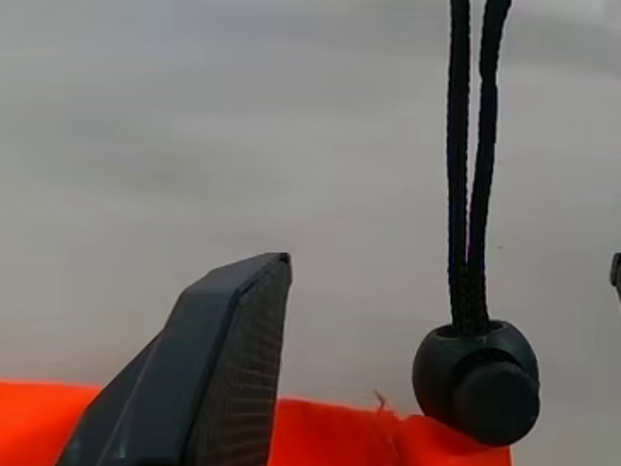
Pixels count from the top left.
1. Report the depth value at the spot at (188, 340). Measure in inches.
Approximately 3 in
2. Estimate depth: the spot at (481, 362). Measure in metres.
Approximately 0.09 m
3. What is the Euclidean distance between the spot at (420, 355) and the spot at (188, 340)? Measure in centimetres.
Approximately 4 cm
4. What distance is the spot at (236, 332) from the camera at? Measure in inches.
Approximately 3 in
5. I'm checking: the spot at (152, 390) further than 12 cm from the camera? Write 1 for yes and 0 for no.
0
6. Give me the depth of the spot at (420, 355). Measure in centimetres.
Approximately 10 cm
